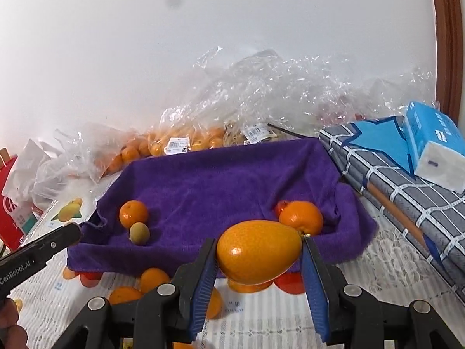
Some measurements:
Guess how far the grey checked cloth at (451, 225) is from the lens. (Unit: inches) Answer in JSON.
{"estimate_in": 7.1}

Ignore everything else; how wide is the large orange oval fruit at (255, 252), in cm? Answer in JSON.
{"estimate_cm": 4.0}

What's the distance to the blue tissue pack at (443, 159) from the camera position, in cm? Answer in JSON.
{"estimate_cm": 23.2}

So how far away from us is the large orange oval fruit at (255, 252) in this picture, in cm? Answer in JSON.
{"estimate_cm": 10.3}

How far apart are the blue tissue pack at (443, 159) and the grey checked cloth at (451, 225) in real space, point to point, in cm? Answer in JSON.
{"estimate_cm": 9.6}

